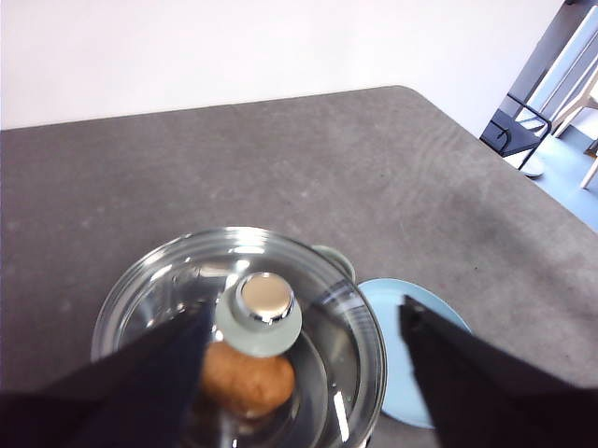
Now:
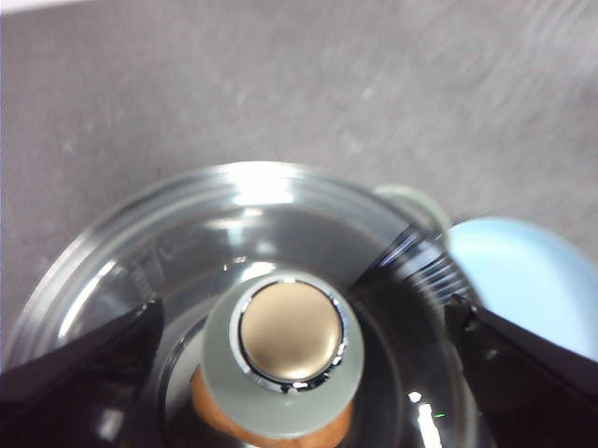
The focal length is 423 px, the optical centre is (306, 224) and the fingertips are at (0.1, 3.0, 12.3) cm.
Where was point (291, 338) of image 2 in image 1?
[267, 298]
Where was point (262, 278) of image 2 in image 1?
[250, 275]
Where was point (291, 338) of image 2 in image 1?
[267, 298]
